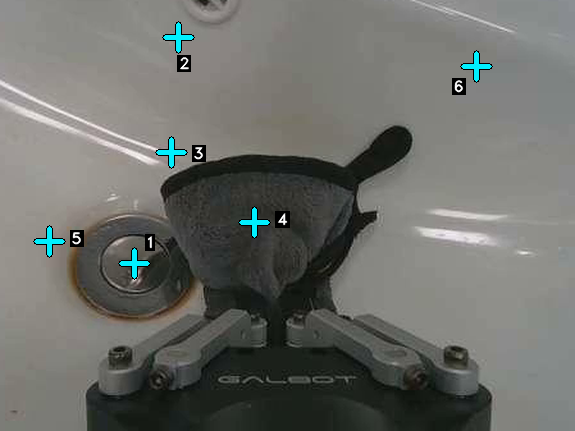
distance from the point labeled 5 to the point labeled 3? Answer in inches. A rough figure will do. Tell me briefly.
Around 3 inches, point to point.
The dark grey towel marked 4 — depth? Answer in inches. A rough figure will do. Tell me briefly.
Looks like 8 inches.
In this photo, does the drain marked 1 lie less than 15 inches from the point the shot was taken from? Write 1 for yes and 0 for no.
1
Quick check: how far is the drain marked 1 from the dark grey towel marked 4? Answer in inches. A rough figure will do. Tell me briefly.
I get 3 inches.
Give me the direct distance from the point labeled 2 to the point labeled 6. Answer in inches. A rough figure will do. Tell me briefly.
Straight line: 6 inches.
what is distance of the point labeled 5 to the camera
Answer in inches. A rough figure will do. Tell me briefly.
About 10 inches.
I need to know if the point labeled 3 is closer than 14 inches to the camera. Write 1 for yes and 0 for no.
1
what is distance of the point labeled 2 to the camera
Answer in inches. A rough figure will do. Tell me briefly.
Its depth is about 10 inches.
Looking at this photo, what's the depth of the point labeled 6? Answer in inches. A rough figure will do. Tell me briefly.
9 inches.
